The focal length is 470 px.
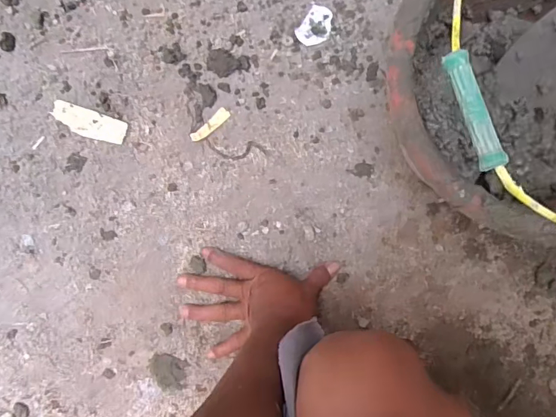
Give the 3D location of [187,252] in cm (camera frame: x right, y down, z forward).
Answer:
(-11.2, 5.4, 58.1)

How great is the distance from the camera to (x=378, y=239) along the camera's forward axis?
582 millimetres

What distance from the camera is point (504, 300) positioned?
0.571 metres

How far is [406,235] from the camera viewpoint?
0.581 meters

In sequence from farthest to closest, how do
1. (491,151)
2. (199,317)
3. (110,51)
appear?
(110,51)
(199,317)
(491,151)

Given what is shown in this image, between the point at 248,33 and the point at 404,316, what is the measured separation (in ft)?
1.346

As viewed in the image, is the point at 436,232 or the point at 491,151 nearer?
the point at 491,151

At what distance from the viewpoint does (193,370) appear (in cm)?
57.3

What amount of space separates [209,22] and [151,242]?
0.972 ft

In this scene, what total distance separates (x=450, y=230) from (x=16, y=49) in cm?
61.0

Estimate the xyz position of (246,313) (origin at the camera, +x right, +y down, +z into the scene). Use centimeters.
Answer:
(-3.7, 12.3, 55.2)

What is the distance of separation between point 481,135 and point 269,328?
0.257 meters

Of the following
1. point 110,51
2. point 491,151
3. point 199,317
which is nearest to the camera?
point 491,151

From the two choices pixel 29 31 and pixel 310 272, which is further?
pixel 29 31

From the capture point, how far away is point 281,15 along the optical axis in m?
0.617

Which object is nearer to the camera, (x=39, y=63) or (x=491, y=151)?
(x=491, y=151)

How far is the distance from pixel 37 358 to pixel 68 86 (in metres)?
0.346

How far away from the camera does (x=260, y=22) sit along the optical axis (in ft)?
2.025

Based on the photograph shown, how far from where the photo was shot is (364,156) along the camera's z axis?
0.593m

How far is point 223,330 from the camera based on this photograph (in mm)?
576

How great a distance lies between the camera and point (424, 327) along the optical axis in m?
0.571

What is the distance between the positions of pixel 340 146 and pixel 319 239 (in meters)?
0.121

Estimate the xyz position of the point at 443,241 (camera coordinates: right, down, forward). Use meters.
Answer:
(0.203, 0.041, 0.578)
